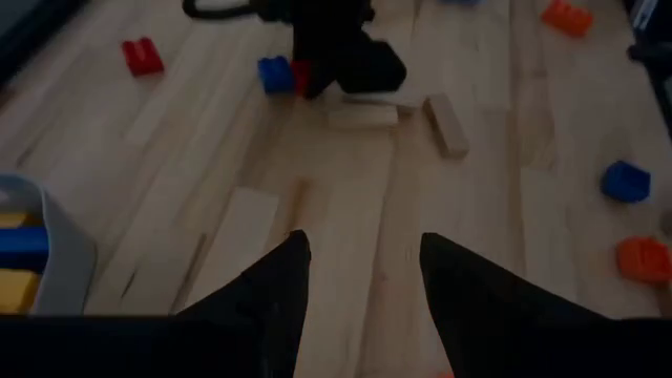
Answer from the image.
width (the pale wooden block @ (448, 134)) - 3 centimetres
the orange block @ (645, 266)/the yellow brick @ (19, 281) farther from lens - the orange block
